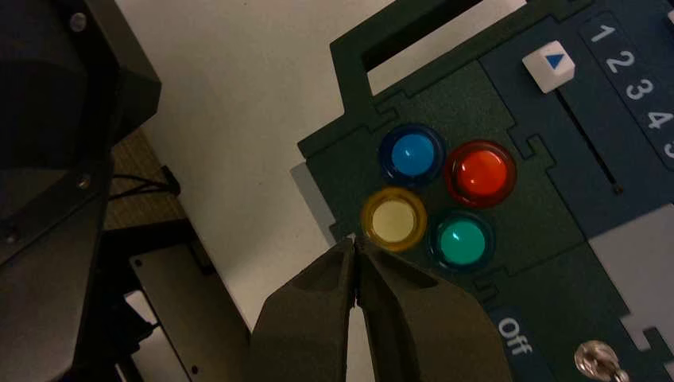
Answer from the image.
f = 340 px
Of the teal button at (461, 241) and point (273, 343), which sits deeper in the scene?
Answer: teal button at (461, 241)
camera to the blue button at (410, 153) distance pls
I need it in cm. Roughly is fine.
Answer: 16
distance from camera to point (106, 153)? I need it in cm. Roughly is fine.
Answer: 18
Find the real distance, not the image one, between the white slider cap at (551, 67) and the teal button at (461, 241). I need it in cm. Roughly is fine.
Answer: 8
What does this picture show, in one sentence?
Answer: It shows a robot gripper above a dark control board with colored buttons, a slider and a switch on a pale surface.
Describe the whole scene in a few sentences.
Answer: A dark board made of interlocking panels lies on a pale surface, with four round colored buttons, a slider marked with numbers and a metal toggle switch near the word "Off". Dark gripper fingers reach in from the bottom of the view toward the buttons. Black equipment and a strip of brown floor can be seen on the left.
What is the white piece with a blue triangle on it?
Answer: A slider knob
